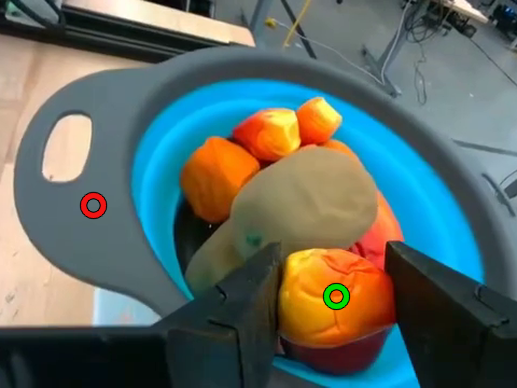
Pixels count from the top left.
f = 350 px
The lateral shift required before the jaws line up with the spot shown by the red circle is 7.3 centimeters to the left.
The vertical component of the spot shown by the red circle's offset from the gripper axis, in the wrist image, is 1.6 centimeters up.
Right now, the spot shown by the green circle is 2.1 centimeters from the gripper tips.
